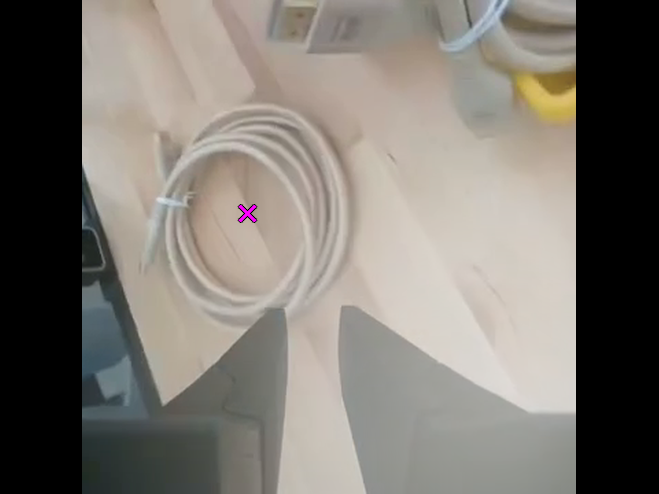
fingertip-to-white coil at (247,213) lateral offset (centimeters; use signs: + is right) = -2.8
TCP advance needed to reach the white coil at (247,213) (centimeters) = 19.6
